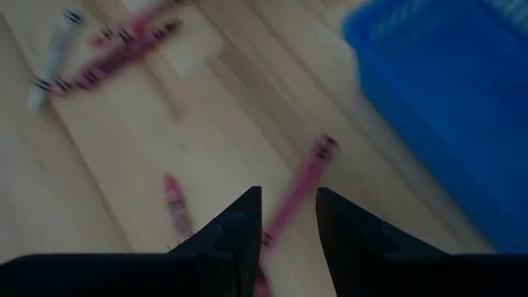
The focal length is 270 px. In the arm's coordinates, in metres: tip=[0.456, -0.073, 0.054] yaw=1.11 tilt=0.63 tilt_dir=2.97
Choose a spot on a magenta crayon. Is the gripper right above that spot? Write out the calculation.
Magenta crayon: at (301, 186)
Going straight down, the gripper lands at: (302, 202)
Error right in the image ≈ 0.000 m
Error up in the image ≈ 0.010 m
Image right, in the arm's axes = (cos(yaw), sin(yaw)) = (cos(1.11), sin(1.11)) = (0.445, 0.896)
Image up, in the arm's axes = (-sin(yaw), cos(yaw)) = (-0.896, 0.445)
Move = error right × image right + error up × image up = 0.000 × (0.445, 0.896) + 0.010 × (-0.896, 0.445) = (-0.009, 0.004) m
New position = tip + move = (0.456, -0.073) + (-0.009, 0.004) = (0.447, -0.069) m
Distance to move = √((-0.009)² + 0.004²) = 0.010 m
Lined up (within 0.02 m)? 0.010 < 0.02, so yes
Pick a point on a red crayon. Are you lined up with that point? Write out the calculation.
Red crayon: at (177, 202)
Going straight down, the gripper lands at: (302, 202)
Error right in the image ≈ -0.080 m
Error up in the image ≈ 0.001 m
Image right, in the arm's axes = (cos(yaw), sin(yaw)) = (cos(1.11), sin(1.11)) = (0.445, 0.896)
Image up, in the arm's axes = (-sin(yaw), cos(yaw)) = (-0.896, 0.445)
Move = error right × image right + error up × image up = -0.080 × (0.445, 0.896) + 0.001 × (-0.896, 0.445) = (-0.036, -0.071) m
New position = tip + move = (0.456, -0.073) + (-0.036, -0.071) = (0.420, -0.144) m
Distance to move = √((-0.036)² + (-0.071)²) = 0.080 m
Lined up (within 0.02 m)? 0.080 ≥ 0.02, so no
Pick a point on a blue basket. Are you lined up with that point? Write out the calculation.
Blue basket: at (454, 91)
Going straight down, the gripper lands at: (302, 202)
Error right in the image ≈ 0.092 m
Error up in the image ≈ 0.065 m
Image right, in the arm's axes = (cos(yaw), sin(yaw)) = (cos(1.11), sin(1.11)) = (0.445, 0.896)
Image up, in the arm's axes = (-sin(yaw), cos(yaw)) = (-0.896, 0.445)
Move = error right × image right + error up × image up = 0.092 × (0.445, 0.896) + 0.065 × (-0.896, 0.445) = (-0.017, 0.111) m
New position = tip + move = (0.456, -0.073) + (-0.017, 0.111) = (0.439, 0.038) m
Distance to move = √((-0.017)² + 0.111²) = 0.112 m
Lined up (within 0.02 m)? 0.112 ≥ 0.02, so no
